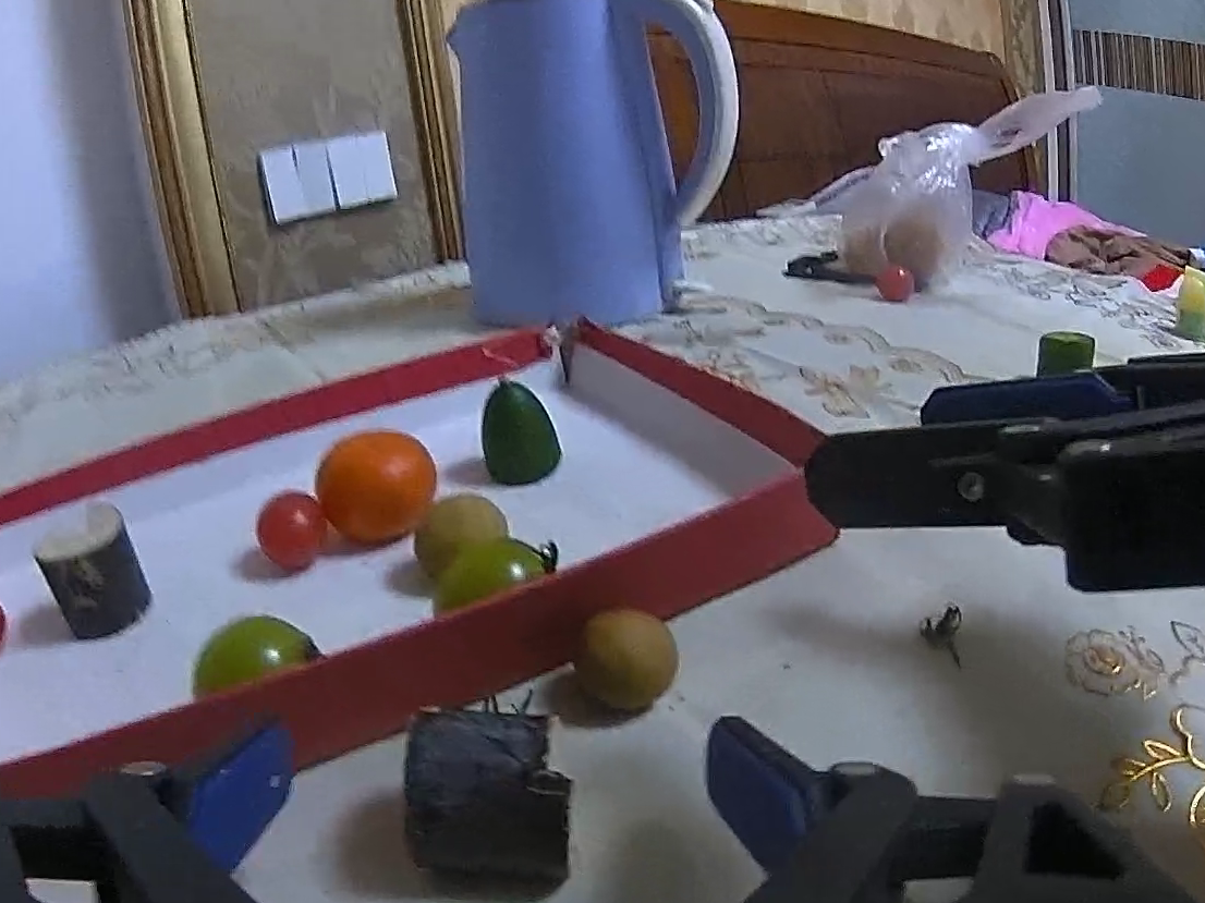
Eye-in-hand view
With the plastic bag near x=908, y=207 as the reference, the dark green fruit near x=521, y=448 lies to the left in the picture.
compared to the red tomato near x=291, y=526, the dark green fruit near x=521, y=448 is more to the right in this shot.
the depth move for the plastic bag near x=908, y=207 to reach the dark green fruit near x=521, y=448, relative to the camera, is closer
